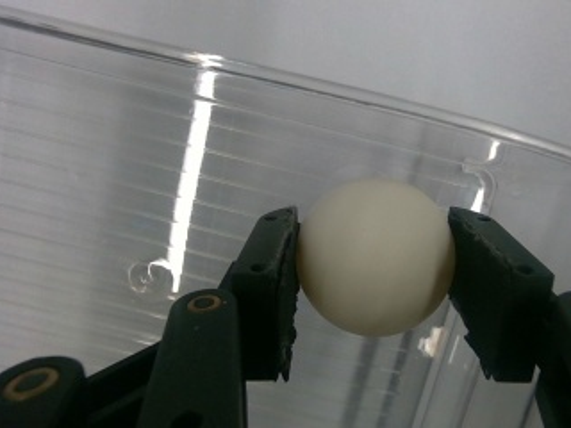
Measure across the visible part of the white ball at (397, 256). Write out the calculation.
True span ~ 3.3 cm
Endpoints: (298, 256), (454, 256)
Span in the image = 454 - 298 = 156 px
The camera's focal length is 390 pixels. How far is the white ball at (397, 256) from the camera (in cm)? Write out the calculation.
Depth = focal length * true span / span in the image = 390 * 3.3 / 156 = 8.2 cm
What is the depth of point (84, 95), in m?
0.153
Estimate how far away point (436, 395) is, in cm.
17.6
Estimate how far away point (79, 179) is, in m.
0.159
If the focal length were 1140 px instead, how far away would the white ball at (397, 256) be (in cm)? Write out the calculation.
Depth = focal length * true span / span in the image = 1140 * 3.3 / 156 = 24.1 cm
